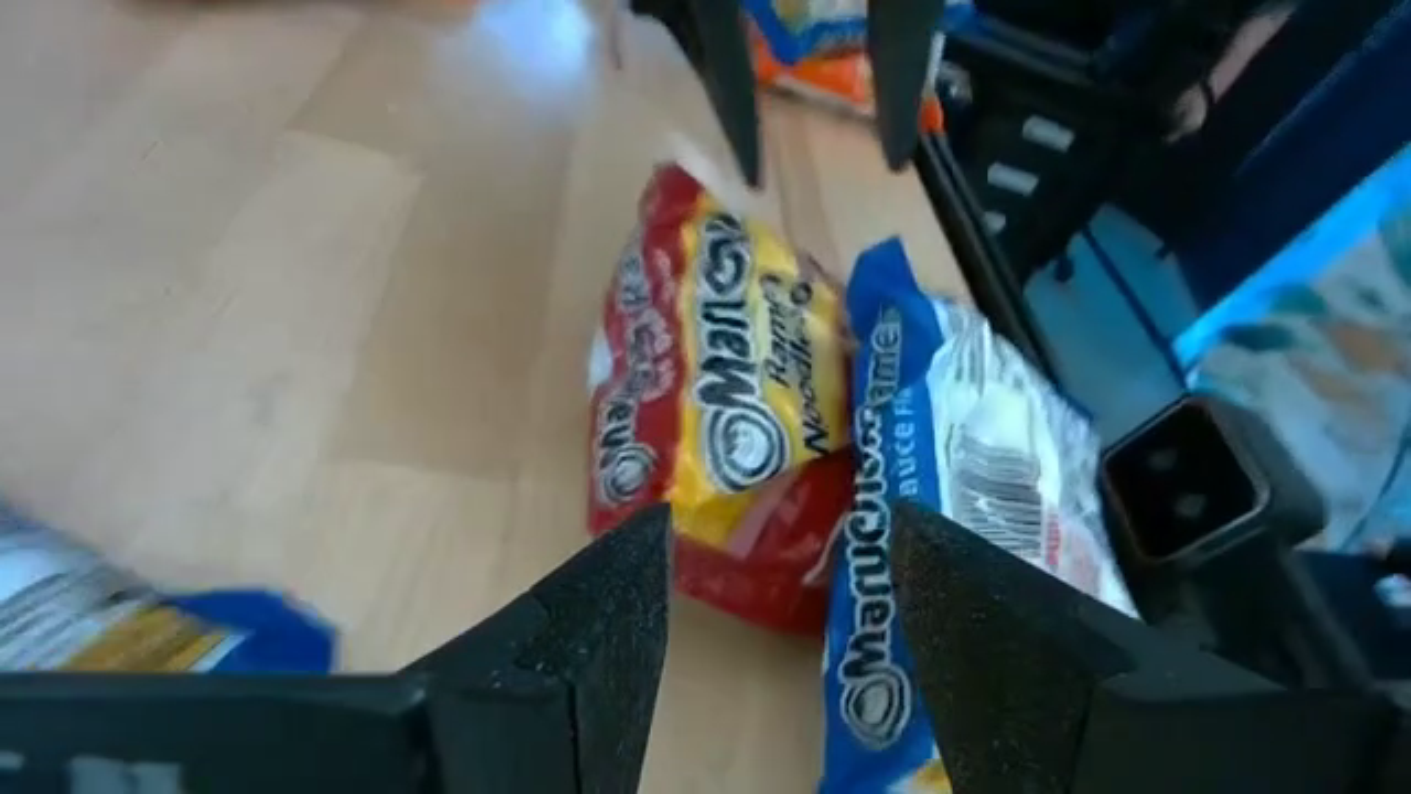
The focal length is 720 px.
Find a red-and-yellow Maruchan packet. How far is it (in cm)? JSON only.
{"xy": [717, 367], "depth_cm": 15.8}
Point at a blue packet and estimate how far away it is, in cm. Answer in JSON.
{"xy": [977, 444], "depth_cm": 15.3}
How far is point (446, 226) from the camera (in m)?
0.24
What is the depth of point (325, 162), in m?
0.24
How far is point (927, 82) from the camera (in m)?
0.19
